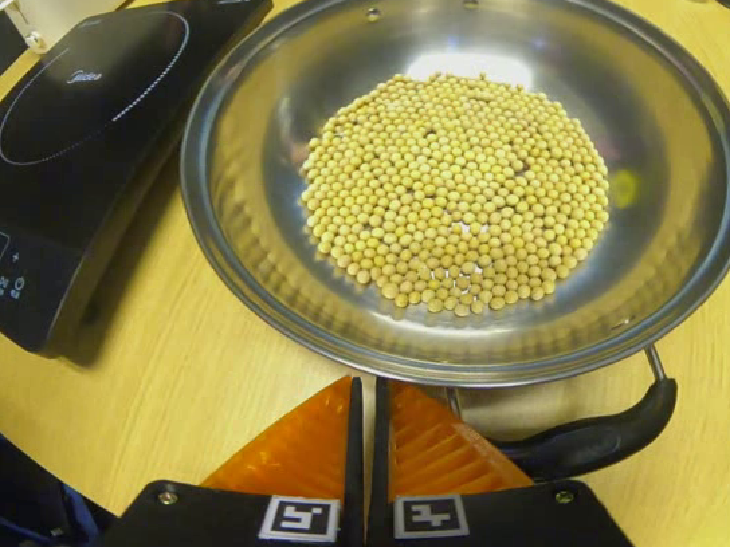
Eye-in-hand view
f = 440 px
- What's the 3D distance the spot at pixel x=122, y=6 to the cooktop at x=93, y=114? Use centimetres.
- Somewhere around 39.6 centimetres.
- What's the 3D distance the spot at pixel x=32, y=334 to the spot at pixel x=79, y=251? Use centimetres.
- Somewhere around 6.1 centimetres.
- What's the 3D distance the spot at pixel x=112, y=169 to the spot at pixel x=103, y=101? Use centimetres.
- Somewhere around 8.7 centimetres.
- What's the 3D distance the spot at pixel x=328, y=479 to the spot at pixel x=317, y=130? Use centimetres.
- Somewhere around 21.5 centimetres.
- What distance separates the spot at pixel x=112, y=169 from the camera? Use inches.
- Somewhere near 8.8 inches.
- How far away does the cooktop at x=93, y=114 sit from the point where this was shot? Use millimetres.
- I'd estimate 248 millimetres.
